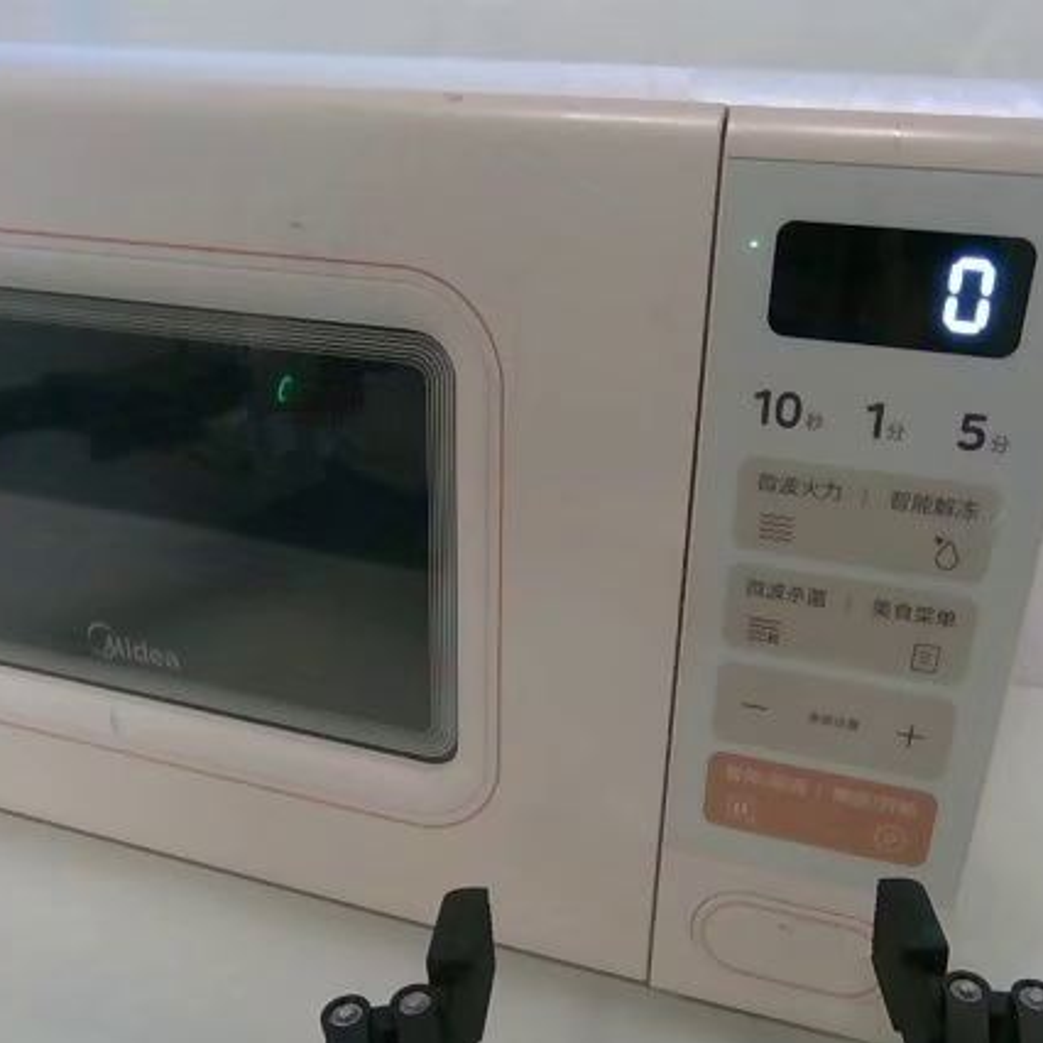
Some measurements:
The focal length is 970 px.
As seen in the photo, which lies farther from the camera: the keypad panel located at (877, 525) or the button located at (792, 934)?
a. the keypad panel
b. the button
b

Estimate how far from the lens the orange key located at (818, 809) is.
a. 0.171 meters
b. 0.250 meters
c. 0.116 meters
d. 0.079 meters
b

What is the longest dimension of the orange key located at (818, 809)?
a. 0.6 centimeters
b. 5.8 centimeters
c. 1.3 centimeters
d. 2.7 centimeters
b

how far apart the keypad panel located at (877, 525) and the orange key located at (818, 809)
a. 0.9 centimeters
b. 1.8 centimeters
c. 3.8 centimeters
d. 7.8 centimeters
d

